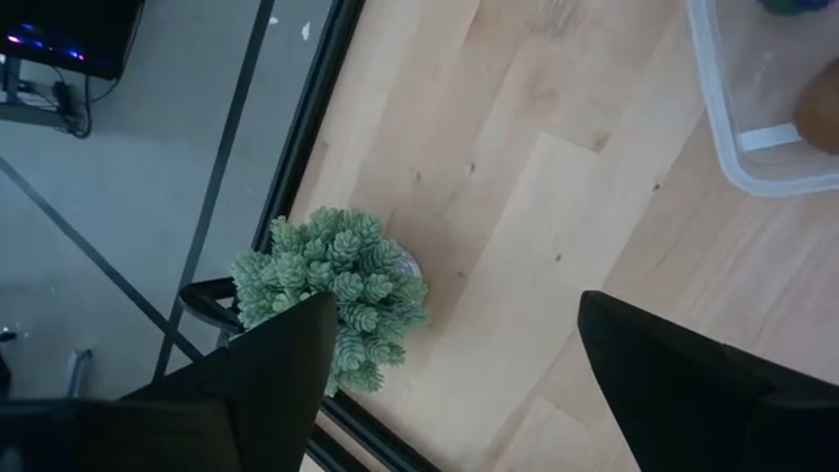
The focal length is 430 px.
pointing at the brown fruit: required horizontal and vertical move
I need it in centimetres.

right by 19.8 centimeters, then up by 4.4 centimeters

How far across, left or right, is the green spiky plant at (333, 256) from the jaws? I need it in centimetres.

left by 7.2 centimeters

How far forward is the green spiky plant, measured from the fingertips along where the gripper points? I need it in centimetres.

17.5 centimeters

What distance along the pointing axis separates the jaws from the brown fruit? I need it in centimetres.

13.6 centimeters

